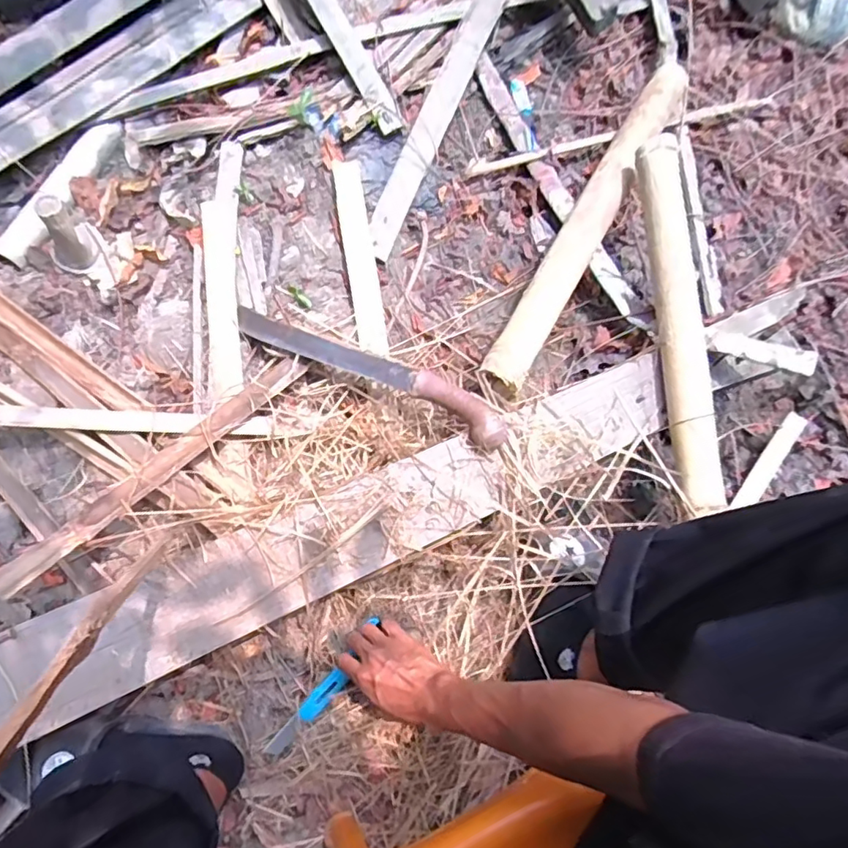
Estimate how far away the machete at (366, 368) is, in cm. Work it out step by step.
Opposite edges: (240, 307), (506, 435)
Physical size: about 36.8 cm
Size in pixels = sqrt((506 - 240)^2 + (435 - 307)^2) = 295 px
Focal length: about 560 px
Distance = focal length * physical size / size in pixels = 560 * 36.8 / 295 = 69.9 cm
